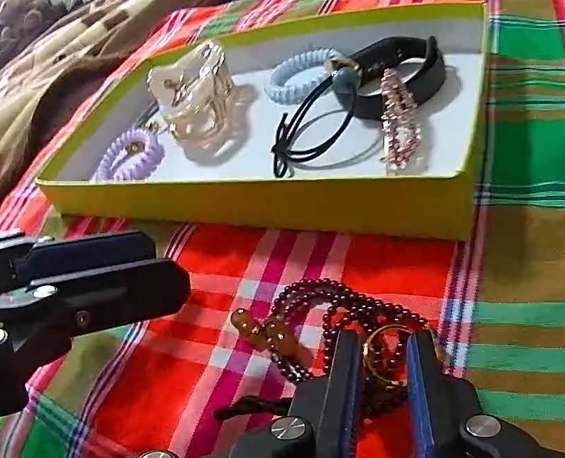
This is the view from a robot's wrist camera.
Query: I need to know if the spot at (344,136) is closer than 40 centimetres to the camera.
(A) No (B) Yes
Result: (B)
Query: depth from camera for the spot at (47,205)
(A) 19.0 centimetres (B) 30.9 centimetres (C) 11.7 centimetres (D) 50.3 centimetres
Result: (B)
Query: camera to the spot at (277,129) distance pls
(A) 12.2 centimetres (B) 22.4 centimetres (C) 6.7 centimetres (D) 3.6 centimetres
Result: (B)
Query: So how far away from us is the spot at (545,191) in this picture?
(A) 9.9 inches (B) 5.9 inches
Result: (B)
